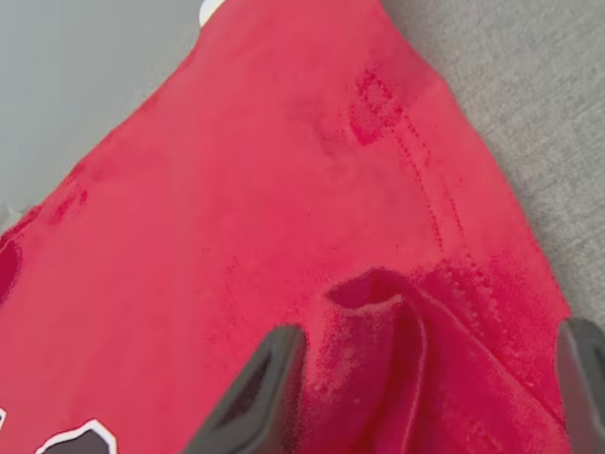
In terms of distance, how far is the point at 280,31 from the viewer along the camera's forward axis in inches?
7.51

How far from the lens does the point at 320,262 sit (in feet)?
0.492

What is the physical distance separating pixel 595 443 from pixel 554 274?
0.149 ft

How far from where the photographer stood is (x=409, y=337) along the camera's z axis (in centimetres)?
12.1

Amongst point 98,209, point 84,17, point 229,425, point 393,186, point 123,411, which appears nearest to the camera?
point 229,425

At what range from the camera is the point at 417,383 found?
117mm

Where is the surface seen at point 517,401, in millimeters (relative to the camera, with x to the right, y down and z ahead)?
(38, 31, 105)

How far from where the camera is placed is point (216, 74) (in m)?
0.209

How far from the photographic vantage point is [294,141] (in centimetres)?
17.1

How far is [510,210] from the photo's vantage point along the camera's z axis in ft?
0.406

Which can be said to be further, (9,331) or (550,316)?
(9,331)

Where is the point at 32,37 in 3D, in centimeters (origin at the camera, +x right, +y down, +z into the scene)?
(-22.3, -15.7, 59.1)

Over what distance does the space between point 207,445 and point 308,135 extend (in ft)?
0.332

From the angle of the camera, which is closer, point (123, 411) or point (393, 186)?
point (393, 186)

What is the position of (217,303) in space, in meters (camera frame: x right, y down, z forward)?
(-0.022, 0.021, 0.172)

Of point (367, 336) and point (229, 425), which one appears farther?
point (367, 336)

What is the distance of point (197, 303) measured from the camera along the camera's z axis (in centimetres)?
18.0

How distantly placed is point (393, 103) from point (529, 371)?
7.8 cm

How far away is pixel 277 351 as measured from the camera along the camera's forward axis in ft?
0.330

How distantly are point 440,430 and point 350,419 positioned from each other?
0.018 meters

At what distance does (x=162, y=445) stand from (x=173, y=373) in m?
0.020

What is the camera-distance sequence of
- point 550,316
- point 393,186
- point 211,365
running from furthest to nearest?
point 211,365 > point 393,186 > point 550,316

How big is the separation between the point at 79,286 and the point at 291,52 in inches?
4.79
